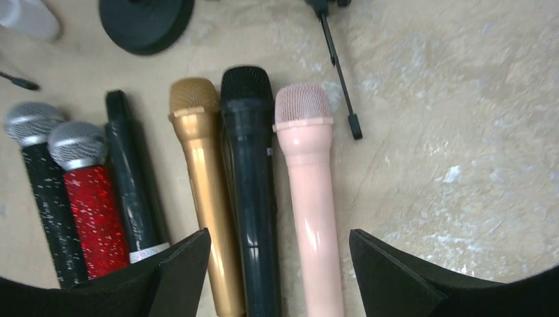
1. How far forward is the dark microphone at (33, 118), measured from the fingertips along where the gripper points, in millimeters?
In the pointing direction, the distance still to close between the jaws and the dark microphone at (33, 118) is 165 mm.
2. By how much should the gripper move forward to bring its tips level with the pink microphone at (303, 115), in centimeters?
The approach depth from the fingertips to the pink microphone at (303, 115) is about 9.7 cm.
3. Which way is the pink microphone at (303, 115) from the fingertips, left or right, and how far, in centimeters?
The side offset from the fingertips to the pink microphone at (303, 115) works out to 1.8 cm to the right.
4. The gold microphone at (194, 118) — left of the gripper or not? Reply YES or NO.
YES
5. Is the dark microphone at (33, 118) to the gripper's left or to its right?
To line up with the dark microphone at (33, 118), the gripper must shift left.
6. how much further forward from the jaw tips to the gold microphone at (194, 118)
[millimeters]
The fingertips would draw even with the gold microphone at (194, 118) after a forward move of 121 mm.
